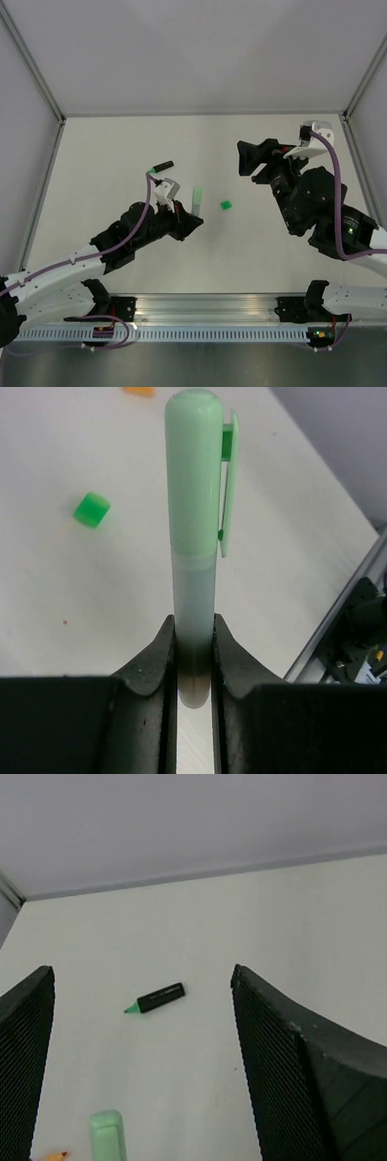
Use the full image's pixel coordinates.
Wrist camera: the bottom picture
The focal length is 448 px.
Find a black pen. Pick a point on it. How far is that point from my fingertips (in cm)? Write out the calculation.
Where the fingertips would meet: at (141, 978), depth: about 14.9 cm
Black pen: at (158, 1000), depth: about 67.6 cm
Ahead = object depth - fingertip depth = 67.6 - 14.9 = 52.7 cm
Right of the fingertips: about 1.8 cm
Down from the fingertips: about 10.8 cm
Straight-line distance = sqrt(ahead^2 + right^2 + down^2) = sqrt(52.7^2 + 1.8^2 + 10.8^2) = 53.8 cm
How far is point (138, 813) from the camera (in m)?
0.787
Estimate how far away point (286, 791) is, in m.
0.687
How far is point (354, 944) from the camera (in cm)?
61.4
